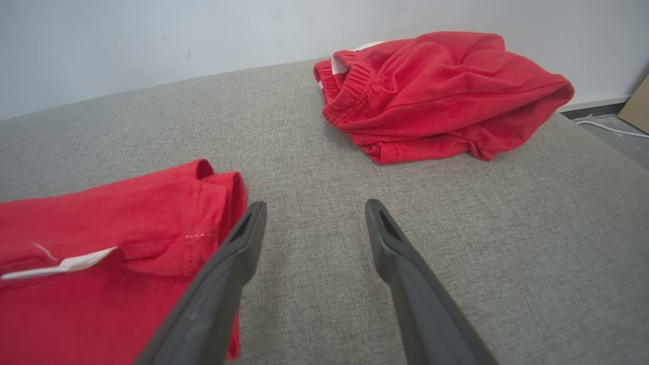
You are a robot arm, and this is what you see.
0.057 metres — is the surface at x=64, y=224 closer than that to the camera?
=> No
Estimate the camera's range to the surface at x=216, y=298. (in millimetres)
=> It's roughly 66 millimetres from the lens.
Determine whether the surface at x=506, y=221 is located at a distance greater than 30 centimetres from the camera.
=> No
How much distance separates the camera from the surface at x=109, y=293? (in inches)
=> Approximately 4.8 inches.
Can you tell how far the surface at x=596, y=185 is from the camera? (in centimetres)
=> 16.0 centimetres from the camera.
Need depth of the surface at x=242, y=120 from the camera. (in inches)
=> I'd say 8.9 inches.
